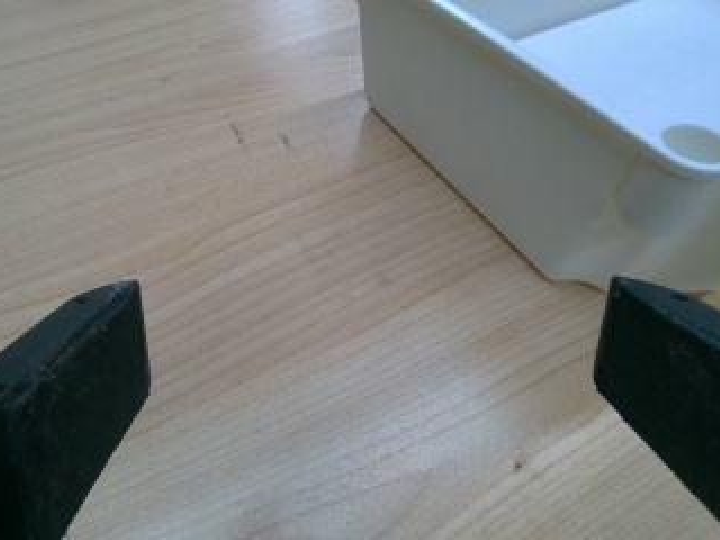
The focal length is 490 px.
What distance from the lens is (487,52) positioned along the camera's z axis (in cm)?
16.3

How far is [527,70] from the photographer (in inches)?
5.88

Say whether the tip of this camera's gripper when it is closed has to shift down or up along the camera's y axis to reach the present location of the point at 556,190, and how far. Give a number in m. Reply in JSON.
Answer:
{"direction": "up", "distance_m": 0.034}

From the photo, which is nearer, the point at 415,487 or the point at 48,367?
the point at 48,367

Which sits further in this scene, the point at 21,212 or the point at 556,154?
the point at 21,212

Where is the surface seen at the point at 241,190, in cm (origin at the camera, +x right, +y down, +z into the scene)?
(-5.6, -3.8, 22.6)

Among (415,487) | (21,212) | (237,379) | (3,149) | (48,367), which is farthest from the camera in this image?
(3,149)

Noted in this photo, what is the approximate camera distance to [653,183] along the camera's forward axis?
0.13m

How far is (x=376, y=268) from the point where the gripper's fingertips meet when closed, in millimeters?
85

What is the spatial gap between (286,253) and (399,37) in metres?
0.10

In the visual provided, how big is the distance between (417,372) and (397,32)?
139mm

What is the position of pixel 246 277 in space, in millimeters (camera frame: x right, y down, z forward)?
(-46, 3, 195)

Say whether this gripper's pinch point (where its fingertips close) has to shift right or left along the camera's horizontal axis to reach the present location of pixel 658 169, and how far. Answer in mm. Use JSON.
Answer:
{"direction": "right", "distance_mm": 73}

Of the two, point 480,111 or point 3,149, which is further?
point 3,149

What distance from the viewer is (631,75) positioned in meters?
0.29

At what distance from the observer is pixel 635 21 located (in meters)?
0.33

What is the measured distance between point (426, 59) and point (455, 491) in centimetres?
15.7

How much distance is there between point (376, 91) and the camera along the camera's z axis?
24.7 cm

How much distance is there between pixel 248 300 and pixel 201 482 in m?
0.07

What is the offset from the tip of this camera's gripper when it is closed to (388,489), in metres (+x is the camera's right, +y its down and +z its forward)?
(0.008, 0.058, 0.033)

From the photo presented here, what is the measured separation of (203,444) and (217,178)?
5.05 inches

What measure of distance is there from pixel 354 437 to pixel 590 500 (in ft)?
0.23

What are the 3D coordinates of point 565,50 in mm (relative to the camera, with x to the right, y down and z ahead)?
(125, -134, 308)

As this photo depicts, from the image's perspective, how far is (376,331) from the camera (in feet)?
0.59

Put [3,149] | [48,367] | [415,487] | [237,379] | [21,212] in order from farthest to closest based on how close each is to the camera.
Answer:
[3,149]
[21,212]
[237,379]
[415,487]
[48,367]

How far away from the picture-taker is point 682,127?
0.430 feet

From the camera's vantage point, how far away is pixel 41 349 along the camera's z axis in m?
0.07
